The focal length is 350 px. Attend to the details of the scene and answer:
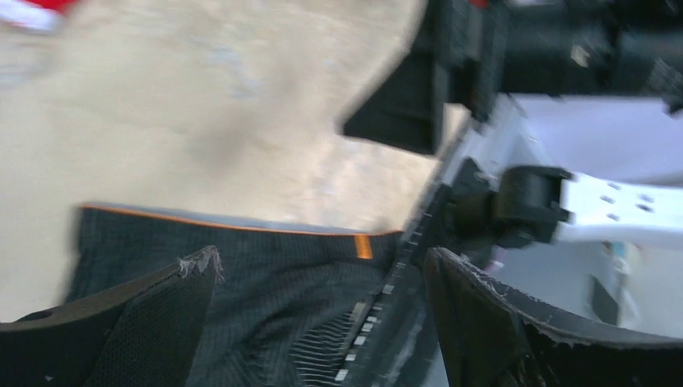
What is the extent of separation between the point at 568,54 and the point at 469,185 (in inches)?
13.17

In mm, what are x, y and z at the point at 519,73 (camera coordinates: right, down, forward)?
(103, -73, 205)

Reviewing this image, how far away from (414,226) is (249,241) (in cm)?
22.1

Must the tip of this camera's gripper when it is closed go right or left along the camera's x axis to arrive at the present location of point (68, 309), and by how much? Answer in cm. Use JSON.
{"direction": "left", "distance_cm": 5.8}

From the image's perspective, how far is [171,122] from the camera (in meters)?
0.298

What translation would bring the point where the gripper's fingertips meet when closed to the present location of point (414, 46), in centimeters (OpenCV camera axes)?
(4.5, -10.8, 4.2)

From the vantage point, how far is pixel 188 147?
0.996 ft

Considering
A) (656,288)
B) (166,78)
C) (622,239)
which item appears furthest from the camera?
(656,288)

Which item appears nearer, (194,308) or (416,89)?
(194,308)

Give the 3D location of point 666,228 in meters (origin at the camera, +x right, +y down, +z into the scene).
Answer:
(0.298, 0.029, 0.319)

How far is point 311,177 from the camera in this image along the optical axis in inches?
14.60

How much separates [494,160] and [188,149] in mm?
465

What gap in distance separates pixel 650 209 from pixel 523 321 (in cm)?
35.7

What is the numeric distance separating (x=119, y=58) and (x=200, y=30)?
77mm

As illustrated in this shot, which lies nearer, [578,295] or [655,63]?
[655,63]

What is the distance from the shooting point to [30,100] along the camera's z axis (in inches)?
9.66

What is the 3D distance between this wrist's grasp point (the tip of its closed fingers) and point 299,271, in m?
0.198

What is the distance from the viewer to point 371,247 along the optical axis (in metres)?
0.389

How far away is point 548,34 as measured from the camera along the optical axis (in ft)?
0.626

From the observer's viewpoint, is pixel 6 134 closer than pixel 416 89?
No

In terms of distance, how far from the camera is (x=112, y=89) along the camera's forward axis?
0.904 ft

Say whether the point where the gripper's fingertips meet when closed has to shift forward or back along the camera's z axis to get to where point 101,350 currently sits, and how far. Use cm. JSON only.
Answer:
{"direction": "back", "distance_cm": 7.2}

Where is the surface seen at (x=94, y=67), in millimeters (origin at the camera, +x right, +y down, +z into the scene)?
(-199, -102, 270)

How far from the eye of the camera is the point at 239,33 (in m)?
0.346

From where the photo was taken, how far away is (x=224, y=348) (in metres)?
0.294

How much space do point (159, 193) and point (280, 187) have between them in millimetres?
110

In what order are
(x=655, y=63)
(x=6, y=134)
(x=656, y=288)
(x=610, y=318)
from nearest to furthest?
(x=655, y=63)
(x=6, y=134)
(x=610, y=318)
(x=656, y=288)
